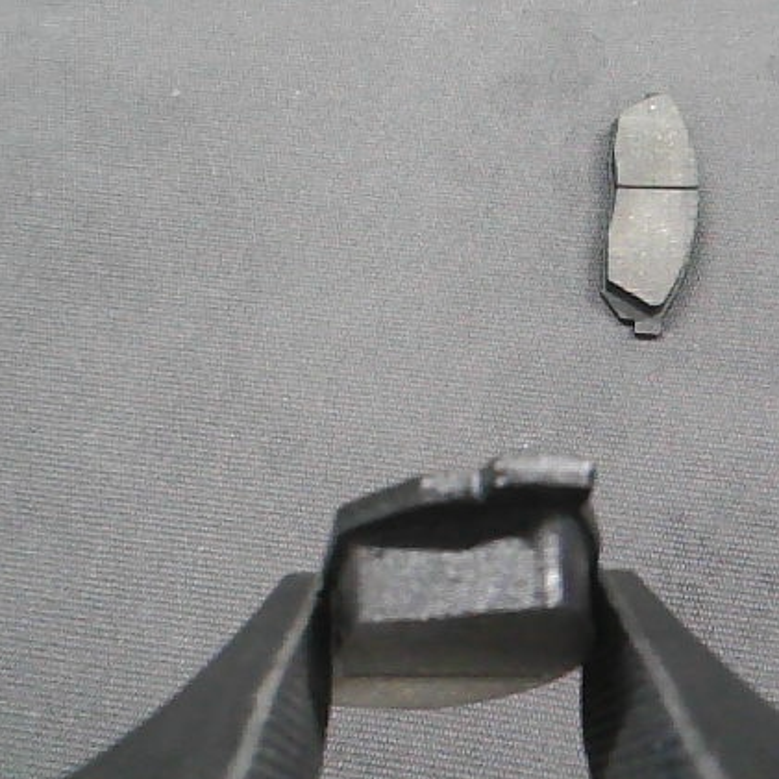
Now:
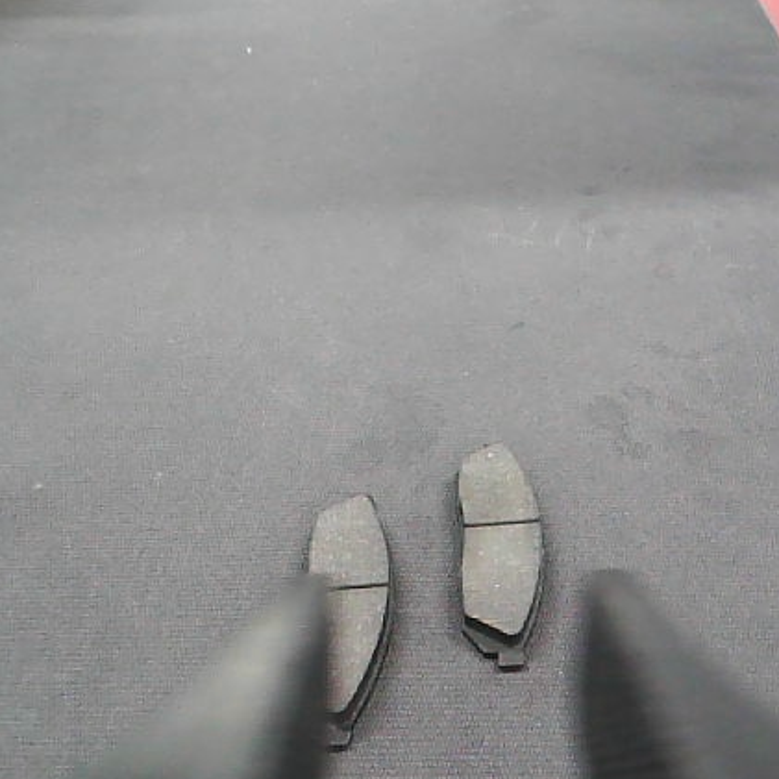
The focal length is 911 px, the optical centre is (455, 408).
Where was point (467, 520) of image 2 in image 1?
[620, 180]
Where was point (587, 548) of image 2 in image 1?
[743, 222]
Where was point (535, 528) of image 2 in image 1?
[692, 196]
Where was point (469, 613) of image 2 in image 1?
[611, 278]
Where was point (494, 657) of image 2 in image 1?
[631, 324]
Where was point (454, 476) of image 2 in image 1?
[610, 127]
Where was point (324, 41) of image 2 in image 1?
out of view
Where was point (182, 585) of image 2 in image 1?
[324, 216]
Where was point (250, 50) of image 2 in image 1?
out of view
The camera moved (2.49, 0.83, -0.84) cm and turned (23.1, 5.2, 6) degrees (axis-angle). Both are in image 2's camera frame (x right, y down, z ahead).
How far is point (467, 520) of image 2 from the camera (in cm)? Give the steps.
In image 1: (620, 180)
Lens distortion: small
With the camera's turn undone = (620, 180) rotated by (-23.1, -5.2, -6) degrees = (528, 542)
Disparity in x = 528 - 467 = 61 px
Pixels from centre = 528 - 455 = 73 px
Depth = (focal length · move right - pixels from centre · move ahead) / disparity = (911 · 2.49 - 73 · (-0.84)) / 61 = (2268.39 - (-61.32)) / 61 = 2329.71 / 61 = 38.2 cm
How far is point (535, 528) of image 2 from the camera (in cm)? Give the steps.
In image 1: (692, 196)
Lens distortion: small
With the camera's turn undone = (692, 196) rotated by (-23.1, -5.2, -6) degrees = (598, 550)
Disparity in x = 598 - 535 = 63 px
Pixels from centre = 598 - 455 = 143 px
Depth = (focal length · move right - pixels from centre · move ahead) / disparity = (911 · 2.49 - 143 · (-0.84)) / 63 = (2268.39 - (-120.12)) / 63 = 2388.51 / 63 = 37.9 cm
